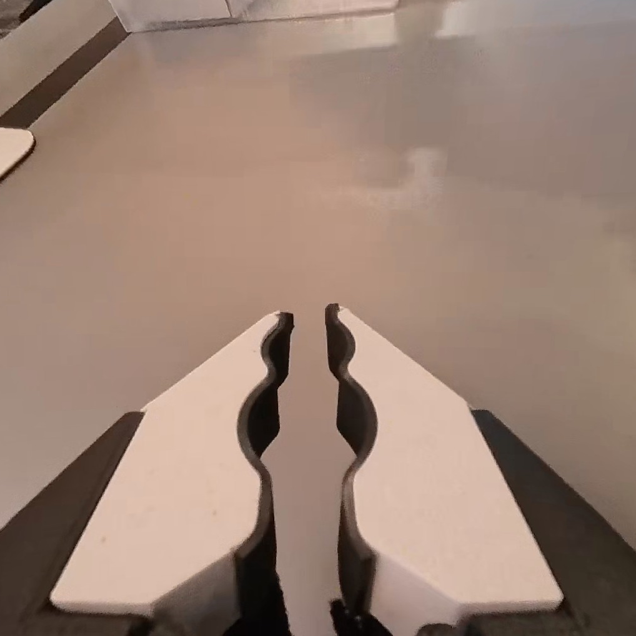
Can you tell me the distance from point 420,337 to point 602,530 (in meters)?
0.147

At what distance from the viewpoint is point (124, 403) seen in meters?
0.223

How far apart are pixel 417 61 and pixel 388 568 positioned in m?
0.371

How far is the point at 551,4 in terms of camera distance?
1.247ft

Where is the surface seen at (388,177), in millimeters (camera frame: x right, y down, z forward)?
(40, -76, 291)

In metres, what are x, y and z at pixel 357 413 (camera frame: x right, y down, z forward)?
(0.008, 0.020, 0.098)

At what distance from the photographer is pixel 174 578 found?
0.204ft

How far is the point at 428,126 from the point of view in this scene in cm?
31.4

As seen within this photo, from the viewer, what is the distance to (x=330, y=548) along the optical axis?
0.542ft

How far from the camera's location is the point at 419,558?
6.5 cm

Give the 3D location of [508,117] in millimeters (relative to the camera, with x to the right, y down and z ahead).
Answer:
(109, -112, 303)

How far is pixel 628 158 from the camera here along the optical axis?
0.857ft

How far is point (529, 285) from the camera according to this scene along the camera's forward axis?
0.729 feet

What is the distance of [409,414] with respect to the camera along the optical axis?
0.093 m
